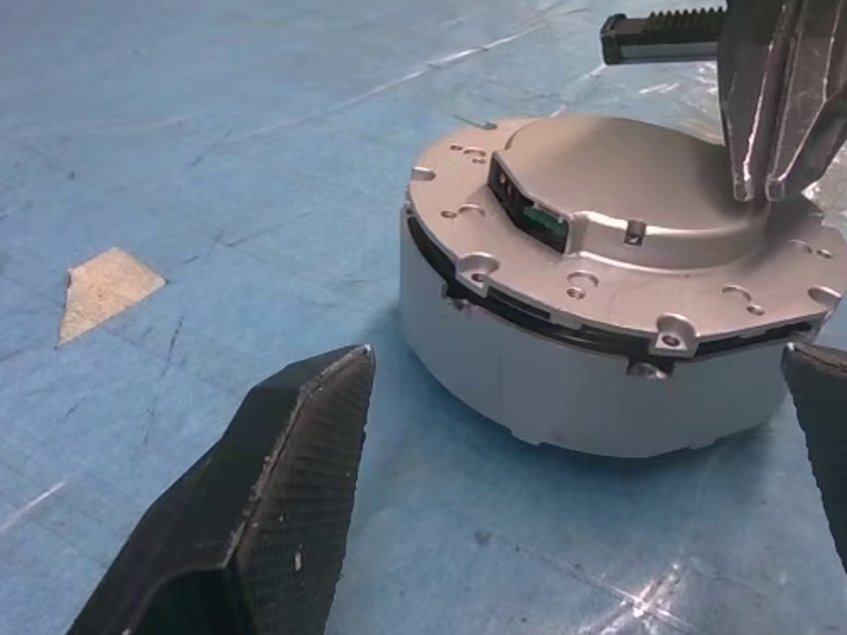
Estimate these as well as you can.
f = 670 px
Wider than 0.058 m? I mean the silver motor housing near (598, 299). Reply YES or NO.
YES.
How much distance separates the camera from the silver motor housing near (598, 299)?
Around 0.117 m.
